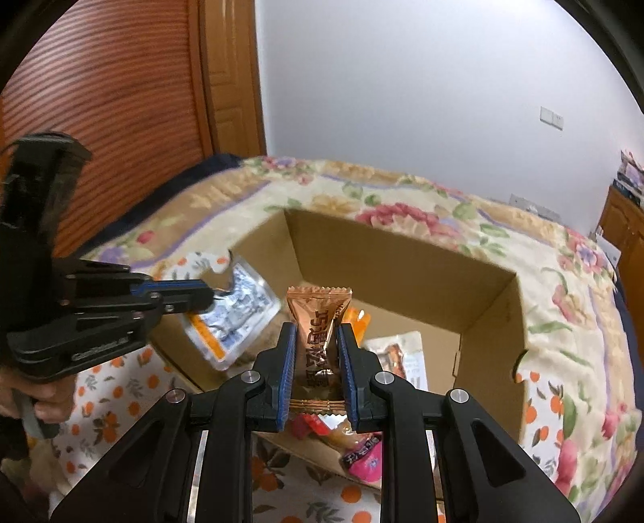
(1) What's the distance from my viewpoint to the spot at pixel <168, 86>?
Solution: The camera is separated from the spot at pixel <168, 86> by 20.7 inches.
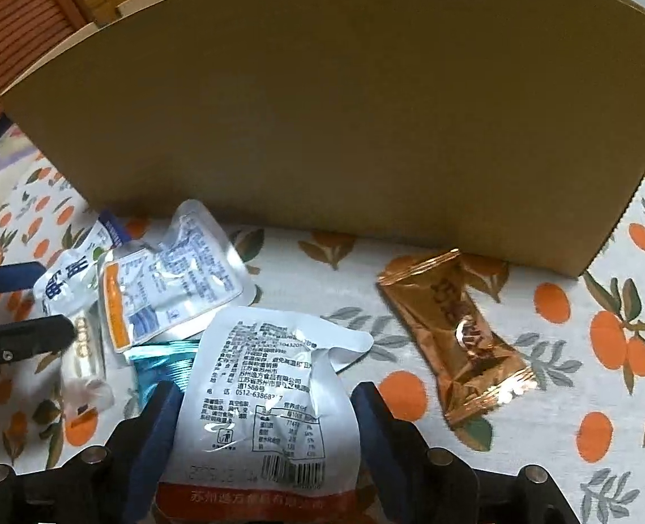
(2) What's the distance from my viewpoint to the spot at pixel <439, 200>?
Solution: The camera is separated from the spot at pixel <439, 200> by 5.1 inches.
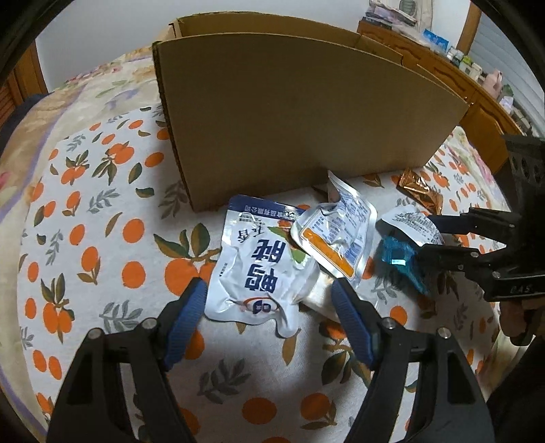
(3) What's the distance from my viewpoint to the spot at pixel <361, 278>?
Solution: The camera is separated from the spot at pixel <361, 278> by 5.7 inches.
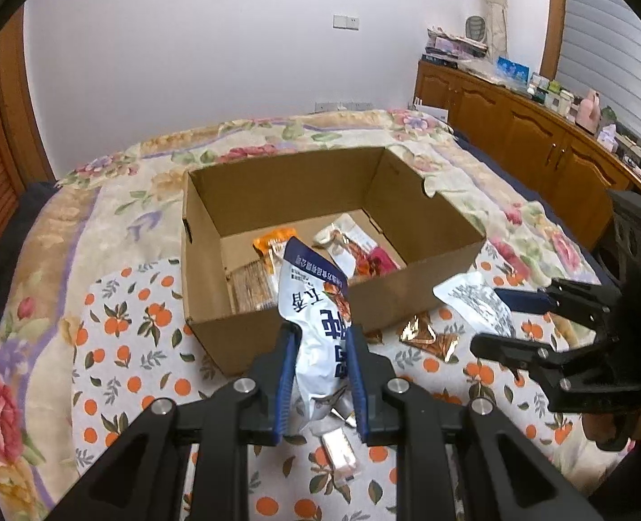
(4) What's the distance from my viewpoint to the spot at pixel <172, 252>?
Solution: The camera is separated from the spot at pixel <172, 252> by 17.0 inches.
